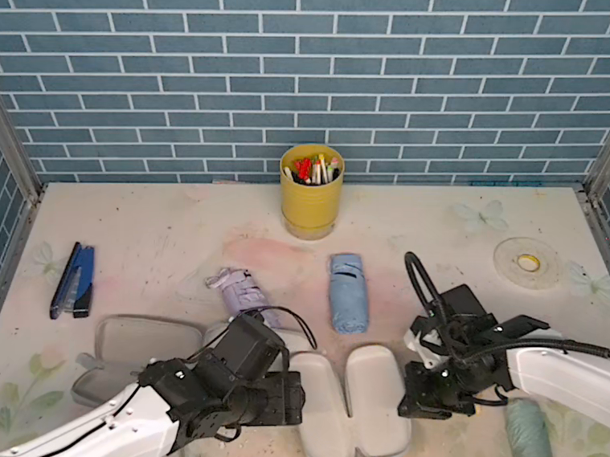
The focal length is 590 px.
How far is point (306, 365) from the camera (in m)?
0.919
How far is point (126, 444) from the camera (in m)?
0.521
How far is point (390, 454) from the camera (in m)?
0.832
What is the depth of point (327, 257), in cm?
111.6
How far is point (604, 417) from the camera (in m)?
0.545
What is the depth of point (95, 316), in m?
1.033
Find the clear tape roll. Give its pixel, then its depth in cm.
(521, 261), 111.6 cm
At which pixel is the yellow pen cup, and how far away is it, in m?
(313, 217), 1.120 m
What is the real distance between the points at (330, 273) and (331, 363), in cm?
20.5
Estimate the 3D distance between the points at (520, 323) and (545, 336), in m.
0.040
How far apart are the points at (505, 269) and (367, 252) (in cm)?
25.8
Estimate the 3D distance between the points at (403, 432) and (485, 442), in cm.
13.1
